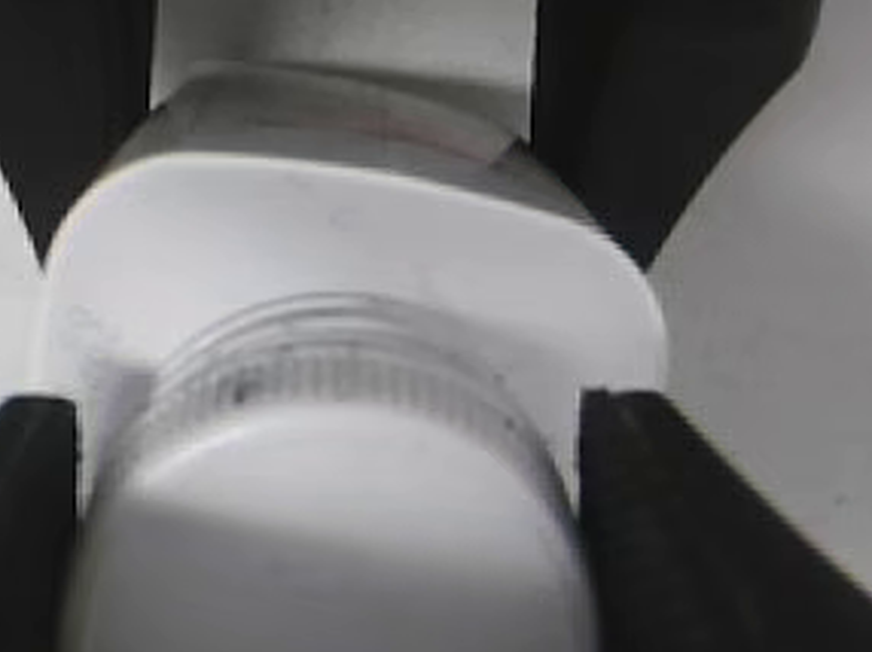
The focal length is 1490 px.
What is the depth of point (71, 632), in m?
0.10
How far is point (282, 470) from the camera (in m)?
0.10
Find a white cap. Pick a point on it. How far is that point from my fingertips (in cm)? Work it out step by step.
Where the fingertips would meet: pixel (334, 513), depth ≈ 12.1 cm
White cap: pixel (330, 644), depth ≈ 10.4 cm
Forward = object depth − fingertip depth = 10.4 − 12.1 = -1.7 cm
Right of the fingertips ≈ 0.0 cm
Down from the fingertips ≈ 0.5 cm
Straight-line distance = √(forward² + right² + down²) = √((-1.7)² + 0.0² + 0.5²) = 1.8 cm
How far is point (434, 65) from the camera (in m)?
0.21
